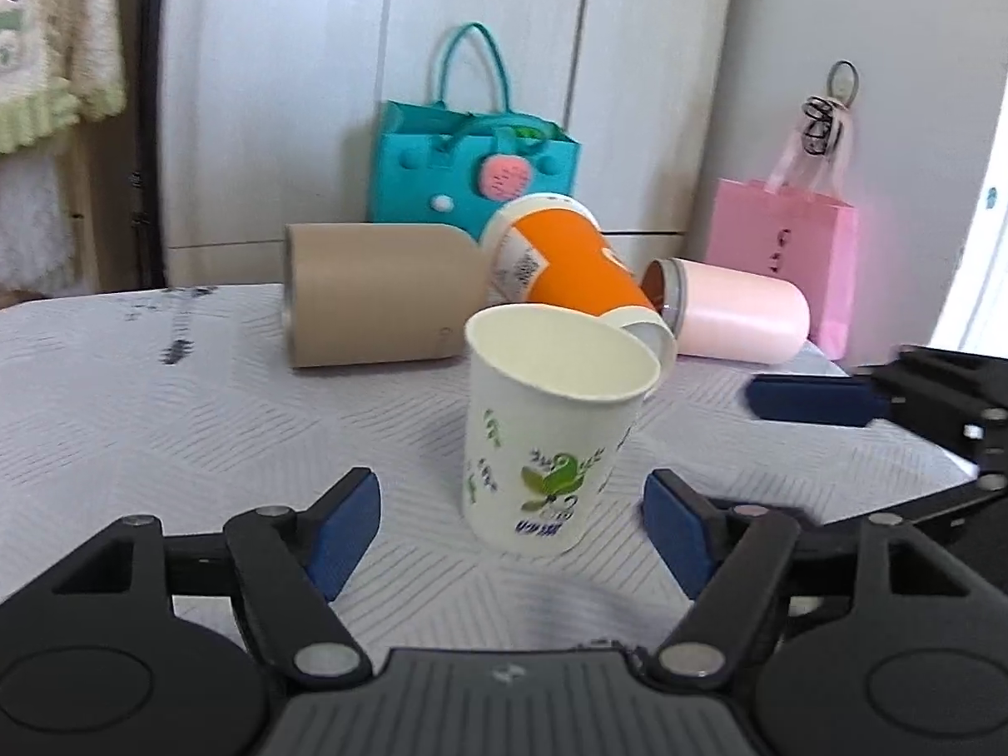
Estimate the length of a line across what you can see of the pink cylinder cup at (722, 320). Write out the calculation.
Real span ≈ 6.1 cm
Endpoints: (715, 359), (733, 269)
Apparent span = √((733 − 715)² + (359 − 269)²) = 92 px
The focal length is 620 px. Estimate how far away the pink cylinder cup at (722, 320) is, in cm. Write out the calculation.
Depth = focal length × real span / apparent span = 620 × 6.1 / 92 = 41.1 cm
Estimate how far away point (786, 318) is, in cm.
39.2
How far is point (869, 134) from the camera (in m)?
0.864
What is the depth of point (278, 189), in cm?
95.7
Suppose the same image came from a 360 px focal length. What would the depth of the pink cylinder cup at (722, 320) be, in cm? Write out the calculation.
Depth = focal length × real span / apparent span = 360 × 6.1 / 92 = 23.9 cm
